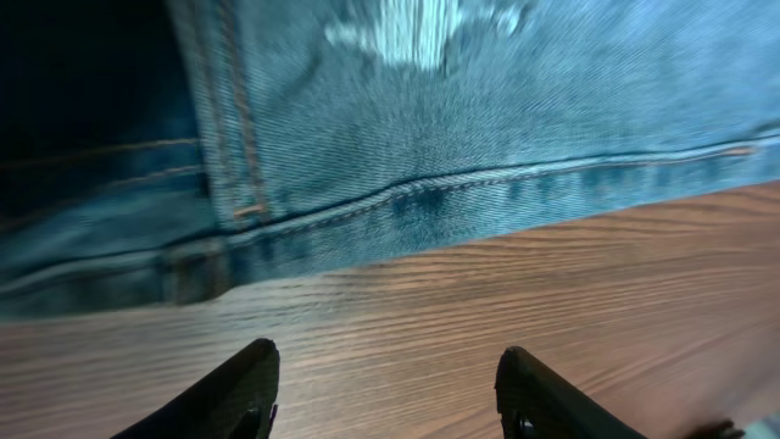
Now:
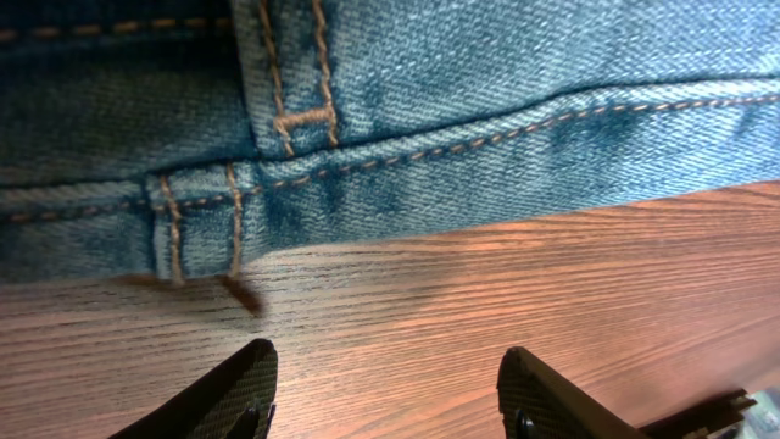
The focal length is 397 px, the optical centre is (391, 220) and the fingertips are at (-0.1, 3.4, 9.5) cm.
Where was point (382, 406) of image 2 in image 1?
[350, 436]
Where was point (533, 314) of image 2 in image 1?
[467, 342]
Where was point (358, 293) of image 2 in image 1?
[311, 327]
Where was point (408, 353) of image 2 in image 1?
[364, 381]
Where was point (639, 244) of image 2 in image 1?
[542, 276]
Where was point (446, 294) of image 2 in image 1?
[384, 326]
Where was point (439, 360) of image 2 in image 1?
[392, 388]
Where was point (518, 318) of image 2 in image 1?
[455, 347]
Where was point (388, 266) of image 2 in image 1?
[331, 305]
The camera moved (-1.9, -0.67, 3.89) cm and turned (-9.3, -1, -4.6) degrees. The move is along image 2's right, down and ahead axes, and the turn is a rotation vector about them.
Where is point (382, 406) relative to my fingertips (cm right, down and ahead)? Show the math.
In image 1: (350, 436)
Lens distortion: small
With the camera's turn undone = (350, 436) rotated by (9.3, 1, 4.6) degrees = (346, 355)
Disparity in y = 355 - 406 = -51 px
Pixels from centre = 355 - 220 = 135 px
Depth = (focal length * move down - pixels from centre * move ahead) / disparity = (397 * (-0.67) - 135 * 3.89) / (-51) = (-265.99 - 525.15) / (-51) = -791.14 / (-51) = 15.5 cm
Right of the camera = (x - centre x) * depth / focal length = (382 - 391) * 15.5 / 397 = -0.4 cm
Down from the camera = (y - centre y) * depth / focal length = (406 - 220) * 15.5 / 397 = 7.3 cm
From the fingertips = (right, down, depth) - fingertips = (-0.4, 7.3, 15.5) - (-0.1, 3.4, 9.5) = (-0.3, 3.9, 6.0) cm
Between the fingers? no
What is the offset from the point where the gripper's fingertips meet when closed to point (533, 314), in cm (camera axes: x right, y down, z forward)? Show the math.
In image 1: (467, 342)
Lens distortion: small
With the camera's turn undone = (467, 342) rotated by (9.3, 1, 4.6) degrees = (464, 280)
Disparity in x = 464 - 533 = -69 px
Pixels from centre = 464 - 391 = 73 px
Depth = (focal length * move right - pixels from centre * move ahead) / disparity = (397 * (-1.9) - 73 * 3.89) / (-69) = (-754.3 - 283.97) / (-69) = -1038.27 / (-69) = 15.0 cm
Right of the camera = (x - centre x) * depth / focal length = (533 - 391) * 15.0 / 397 = 5.4 cm
Down from the camera = (y - centre y) * depth / focal length = (314 - 220) * 15.0 / 397 = 3.6 cm
From the fingertips = (right, down, depth) - fingertips = (5.4, 3.6, 15.0) - (-0.1, 3.4, 9.5) = (5.5, 0.2, 5.5) cm
Between the fingers? no
